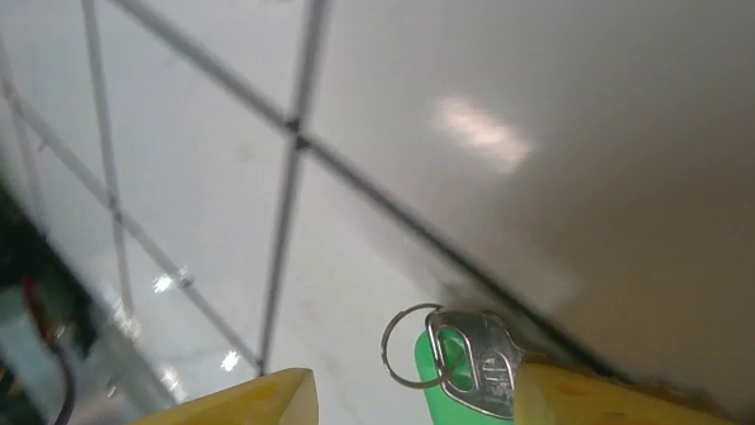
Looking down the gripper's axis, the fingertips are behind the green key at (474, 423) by 0.008 meters.
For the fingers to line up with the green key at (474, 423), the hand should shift 0.013 meters to the right.
